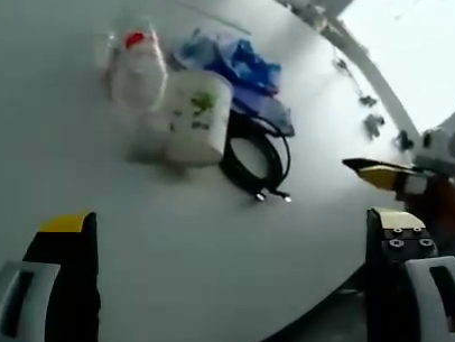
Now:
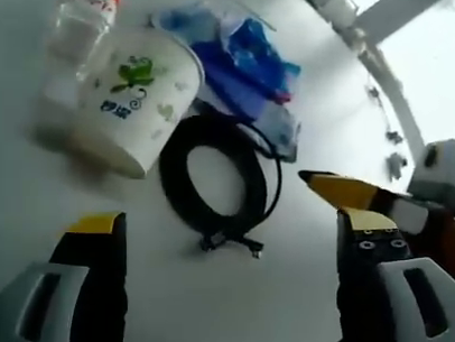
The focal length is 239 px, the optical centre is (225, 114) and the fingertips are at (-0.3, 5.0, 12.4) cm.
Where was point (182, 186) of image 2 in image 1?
[233, 165]
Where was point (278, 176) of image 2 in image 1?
[286, 148]
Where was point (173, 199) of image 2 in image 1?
[229, 175]
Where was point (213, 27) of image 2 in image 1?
[212, 49]
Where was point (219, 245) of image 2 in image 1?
[264, 198]
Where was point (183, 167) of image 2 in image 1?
[232, 153]
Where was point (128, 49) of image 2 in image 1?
[188, 87]
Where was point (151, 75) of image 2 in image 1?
[212, 101]
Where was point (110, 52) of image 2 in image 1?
[174, 90]
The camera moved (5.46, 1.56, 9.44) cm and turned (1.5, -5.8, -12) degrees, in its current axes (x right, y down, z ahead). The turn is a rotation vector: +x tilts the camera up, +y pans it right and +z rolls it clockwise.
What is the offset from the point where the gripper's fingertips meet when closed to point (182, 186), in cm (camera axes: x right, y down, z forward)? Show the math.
In image 1: (233, 165)
Lens distortion: small
Without the rotation = (233, 165) rotated by (-1.5, 5.8, 12) degrees = (246, 175)
Parallax in x = 246 − 182 = 64 px
Pixels from centre = 246 − 225 = 21 px
Depth = (focal length × move right − pixels from centre × move ahead) ÷ parallax = (239 × 5.46 − 21 × 9.44) ÷ 64 = (1304.94 − 198.24) ÷ 64 = 1106.7 ÷ 64 = 17.3 cm
Right of the camera ≈ -3.3 cm
Down from the camera ≈ 5.4 cm
Offset = (right, down, depth) − fingertips = (-3.3, 5.4, 17.3) − (-0.3, 5.0, 12.4) = (-3.0, 0.4, 4.9) cm
If I closed now, would that point be between the fingertips? no
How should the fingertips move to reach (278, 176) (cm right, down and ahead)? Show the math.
In image 1: (286, 148)
Lens distortion: small
Without the rotation = (286, 148) rotated by (-1.5, 5.8, 12) degrees = (303, 170)
Parallax in x = 303 − 278 = 25 px
Pixels from centre = 303 − 225 = 78 px
Depth = (focal length × move right − pixels from centre × move ahead) ÷ parallax = (239 × 5.46 − 78 × 9.44) ÷ 25 = (1304.94 − 736.32) ÷ 25 = 568.62 ÷ 25 = 22.7 cm
Right of the camera ≈ 5.2 cm
Down from the camera ≈ 6.1 cm
Offset = (right, down, depth) − fingertips = (5.2, 6.1, 22.7) − (-0.3, 5.0, 12.4) = (5.5, 1.1, 10.3) cm
If I closed now, would that point be between the fingertips? no
